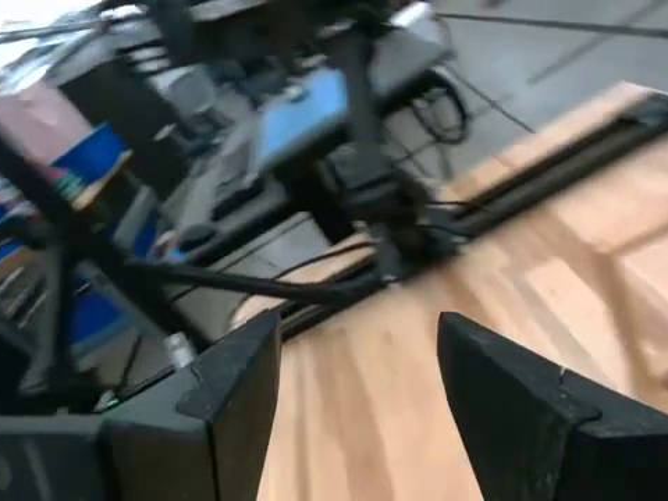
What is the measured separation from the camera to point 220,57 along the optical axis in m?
0.336

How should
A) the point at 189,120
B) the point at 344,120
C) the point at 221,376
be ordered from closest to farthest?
the point at 221,376
the point at 344,120
the point at 189,120

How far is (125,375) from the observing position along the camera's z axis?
3057mm

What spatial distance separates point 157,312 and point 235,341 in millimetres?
628

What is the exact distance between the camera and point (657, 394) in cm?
36.1

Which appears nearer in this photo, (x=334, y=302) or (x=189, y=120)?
(x=334, y=302)

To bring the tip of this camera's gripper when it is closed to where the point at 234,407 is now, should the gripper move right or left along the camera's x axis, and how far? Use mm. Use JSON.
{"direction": "left", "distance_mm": 21}

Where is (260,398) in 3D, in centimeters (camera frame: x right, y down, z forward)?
(-1.3, 2.7, 8.1)

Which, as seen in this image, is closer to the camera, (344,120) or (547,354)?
(547,354)

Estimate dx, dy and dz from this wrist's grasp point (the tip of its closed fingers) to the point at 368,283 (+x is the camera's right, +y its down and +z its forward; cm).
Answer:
(4.4, 3.0, 56.9)

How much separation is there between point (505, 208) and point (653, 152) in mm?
193

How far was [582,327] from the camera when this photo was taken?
46.2 cm

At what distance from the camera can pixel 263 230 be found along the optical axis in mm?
1045

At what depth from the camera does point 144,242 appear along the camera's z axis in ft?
10.276

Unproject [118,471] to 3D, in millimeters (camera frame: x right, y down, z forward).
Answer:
(-17, 17, 34)

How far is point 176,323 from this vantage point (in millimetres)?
675

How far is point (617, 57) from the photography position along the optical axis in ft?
9.388

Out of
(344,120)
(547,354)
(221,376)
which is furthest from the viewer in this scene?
(344,120)

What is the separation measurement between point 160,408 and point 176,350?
2.199ft

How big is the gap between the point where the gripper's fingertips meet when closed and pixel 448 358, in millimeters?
22

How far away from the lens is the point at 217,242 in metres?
1.030

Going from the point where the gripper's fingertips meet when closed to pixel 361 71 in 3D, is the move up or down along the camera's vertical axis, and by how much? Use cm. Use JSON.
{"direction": "up", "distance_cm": 27.7}

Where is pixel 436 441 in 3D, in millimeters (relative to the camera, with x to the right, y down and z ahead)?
(101, 190, 448)

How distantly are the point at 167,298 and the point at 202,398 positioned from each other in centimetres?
63.6

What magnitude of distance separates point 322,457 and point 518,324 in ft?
0.871

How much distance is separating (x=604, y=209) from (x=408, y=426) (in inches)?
14.27
